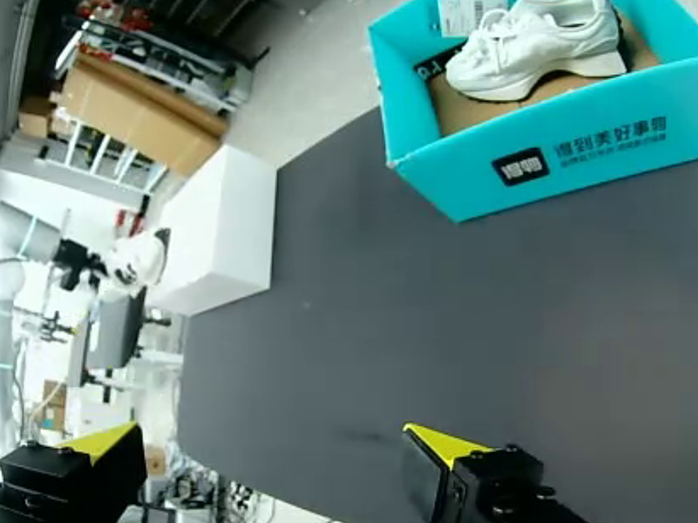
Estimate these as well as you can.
Query: closest to cam between pixel 522,399 and pixel 202,5?
Result: Pixel 522,399.
Query: Camera distance of pixel 510,286?
Result: Roughly 399 mm.
Query: If you measured from the camera, would pixel 28,328 or pixel 107,466 be closer?
Result: Pixel 107,466.
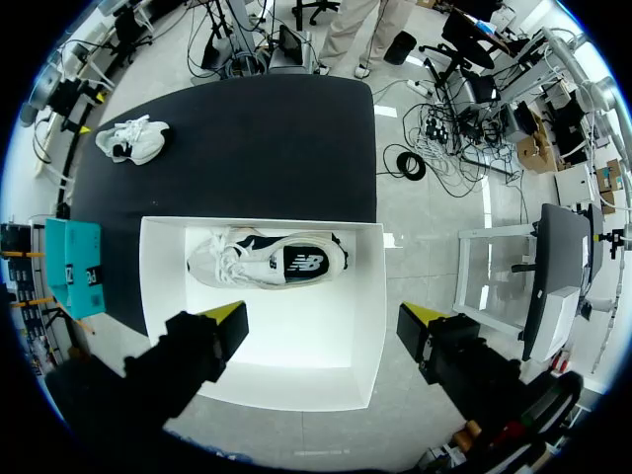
Query: closest to cam between pixel 406,181 and pixel 287,290?
Result: Pixel 287,290.
Query: Camera distance of pixel 464,188?
Result: Roughly 1225 mm.
Query: If you measured from the camera, would pixel 349,342 or pixel 373,326 be closer?
Result: Pixel 373,326.
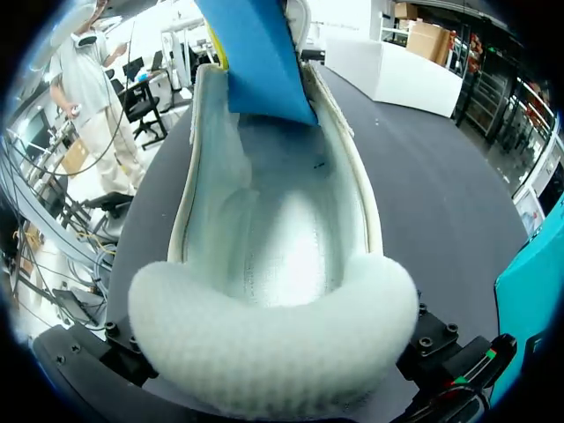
Query: closest to cam between pixel 152,211 and pixel 402,173?
Result: Pixel 152,211.
Query: Camera distance of pixel 263,140?
Result: Roughly 208 mm.
Query: If you measured from the camera, would pixel 371,177 or pixel 356,111 be closer?
Result: Pixel 371,177.
